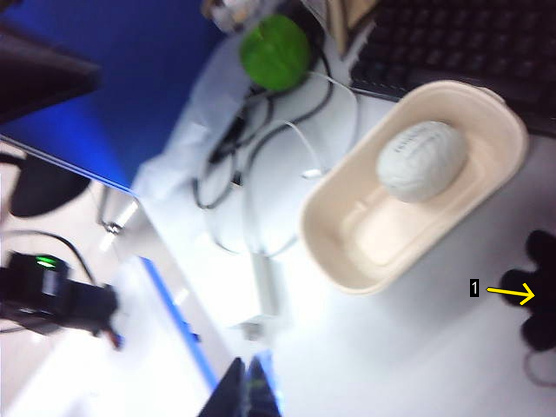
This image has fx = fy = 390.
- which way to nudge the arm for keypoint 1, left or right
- right
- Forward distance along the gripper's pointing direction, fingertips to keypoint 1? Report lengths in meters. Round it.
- Around 0.11 m to go.
